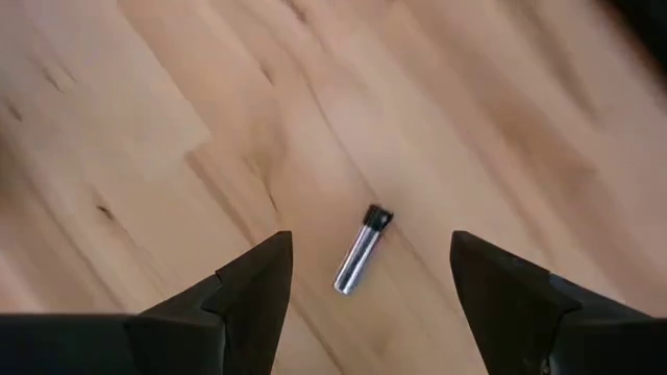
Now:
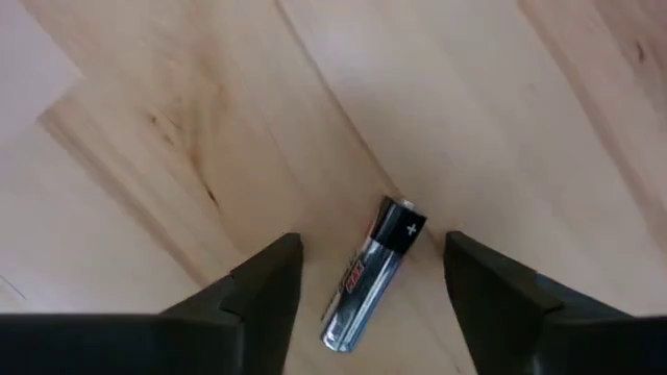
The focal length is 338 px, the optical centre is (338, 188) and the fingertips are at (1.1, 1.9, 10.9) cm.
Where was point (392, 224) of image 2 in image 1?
[374, 214]
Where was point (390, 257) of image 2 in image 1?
[373, 235]
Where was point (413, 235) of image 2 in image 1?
[385, 223]
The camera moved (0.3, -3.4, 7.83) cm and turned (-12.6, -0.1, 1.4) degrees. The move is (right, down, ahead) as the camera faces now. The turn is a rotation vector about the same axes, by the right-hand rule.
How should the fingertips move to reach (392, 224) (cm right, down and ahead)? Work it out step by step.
Same point in image 1: (374, 214)
Lens distortion: small
Corrected for the turn = (374, 214) rotated by (12.6, 0.1, -1.4) degrees = (375, 138)
Disparity in y = 138 - 224 = -86 px
Pixels from centre = 138 - 188 = -50 px
Depth = (focal length × move down - pixels from centre × move ahead) / disparity = (338 × (-3.4) - (-50) × 7.83) / (-86) = (-1149.2 - (-391.5)) / (-86) = -757.7 / (-86) = 8.8 cm
Right of the camera = (x - centre x) × depth / focal length = (392 - 338) × 8.8 / 338 = 1.4 cm
Down from the camera = (y - centre y) × depth / focal length = (224 - 188) × 8.8 / 338 = 0.9 cm
Offset = (right, down, depth) - fingertips = (1.4, 0.9, 8.8) - (1.1, 1.9, 10.9) = (0.3, -1.0, -2.1) cm
If I closed now, would that point be between the fingertips? maybe
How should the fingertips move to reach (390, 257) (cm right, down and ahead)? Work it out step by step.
Same point in image 1: (373, 235)
Lens distortion: small
Corrected for the turn = (373, 235) rotated by (12.6, 0.1, -1.4) degrees = (374, 159)
Disparity in y = 159 - 257 = -98 px
Pixels from centre = 159 - 188 = -29 px
Depth = (focal length × move down - pixels from centre × move ahead) / disparity = (338 × (-3.4) - (-29) × 7.83) / (-98) = (-1149.2 - (-227.07)) / (-98) = -922.13 / (-98) = 9.4 cm
Right of the camera = (x - centre x) × depth / focal length = (390 - 338) × 9.4 / 338 = 1.4 cm
Down from the camera = (y - centre y) × depth / focal length = (257 - 188) × 9.4 / 338 = 1.9 cm
Offset = (right, down, depth) - fingertips = (1.4, 1.9, 9.4) - (1.1, 1.9, 10.9) = (0.3, 0.0, -1.5) cm
If I closed now, would that point be between the fingertips? yes
